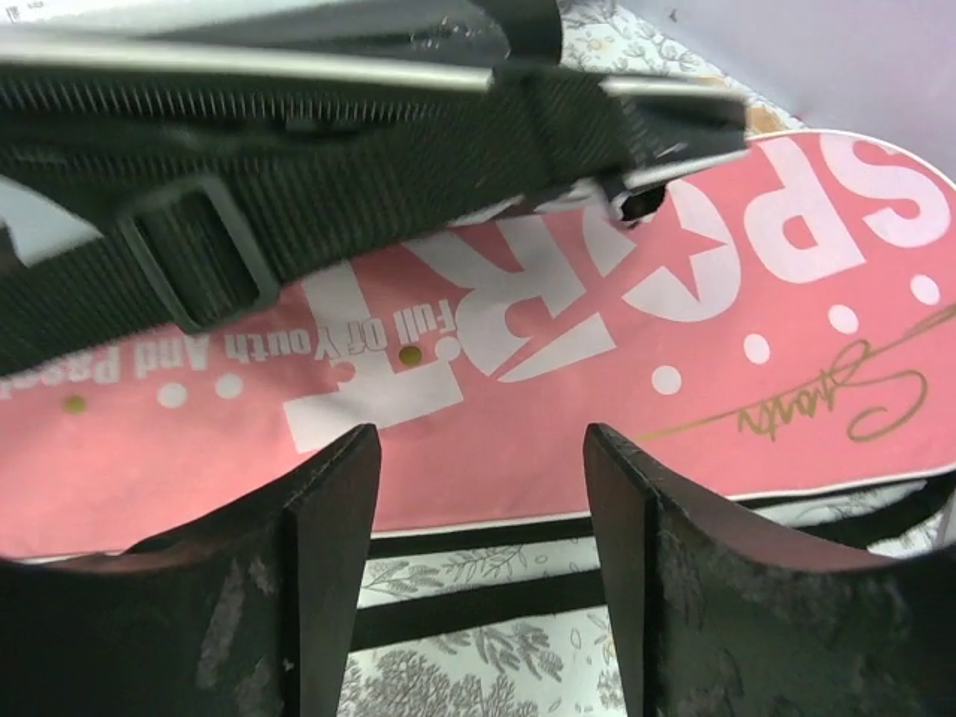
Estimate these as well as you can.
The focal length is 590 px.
[request] Of the right or left border of the picture, which does the strap at x=214, y=217 sit away from? Format: JSON
[reply] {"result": "right"}
[request] Which side of the image has the strap at x=214, y=217 in it, right or left? Format: JSON
[reply] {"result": "left"}
[request] Turning the camera which way, left or right, would succeed in moving the pink cover at x=755, y=332 toward the centre of the frame? Format: JSON
[reply] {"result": "right"}
